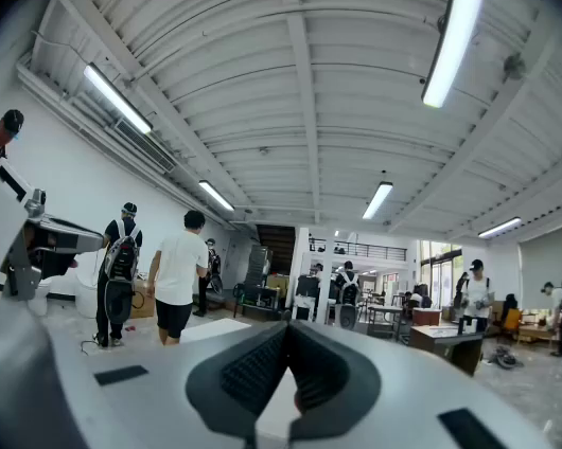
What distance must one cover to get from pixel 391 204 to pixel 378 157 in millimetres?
1411

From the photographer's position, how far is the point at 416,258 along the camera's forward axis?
14.849 ft

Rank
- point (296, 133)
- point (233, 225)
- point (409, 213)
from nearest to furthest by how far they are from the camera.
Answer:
point (296, 133) < point (409, 213) < point (233, 225)

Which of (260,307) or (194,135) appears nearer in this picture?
(194,135)

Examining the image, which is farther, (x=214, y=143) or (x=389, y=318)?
(x=389, y=318)

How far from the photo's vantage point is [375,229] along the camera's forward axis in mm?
3604

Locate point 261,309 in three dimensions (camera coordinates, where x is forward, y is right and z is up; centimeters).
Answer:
(347.0, -48.7, -200.9)

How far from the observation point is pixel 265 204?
4.025 meters

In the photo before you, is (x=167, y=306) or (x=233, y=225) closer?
(x=167, y=306)

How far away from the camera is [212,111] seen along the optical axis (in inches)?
65.27

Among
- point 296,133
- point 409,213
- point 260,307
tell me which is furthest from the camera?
point 260,307

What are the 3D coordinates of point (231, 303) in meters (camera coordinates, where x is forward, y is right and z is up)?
(3.982, -1.373, -2.128)

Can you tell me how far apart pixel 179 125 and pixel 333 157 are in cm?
206.6

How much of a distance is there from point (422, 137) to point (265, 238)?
4.575m

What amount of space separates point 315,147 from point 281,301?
3.617m

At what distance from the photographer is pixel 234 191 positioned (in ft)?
10.727

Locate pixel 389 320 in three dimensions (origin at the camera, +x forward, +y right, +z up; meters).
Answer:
(2.965, 2.617, -2.284)

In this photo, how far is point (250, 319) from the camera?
356.4 cm

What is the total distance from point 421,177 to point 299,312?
3334 millimetres

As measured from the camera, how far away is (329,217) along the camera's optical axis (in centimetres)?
397.0

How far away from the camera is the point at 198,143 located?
211.6cm

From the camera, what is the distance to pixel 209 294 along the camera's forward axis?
12.942 feet

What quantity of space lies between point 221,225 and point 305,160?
12.313ft
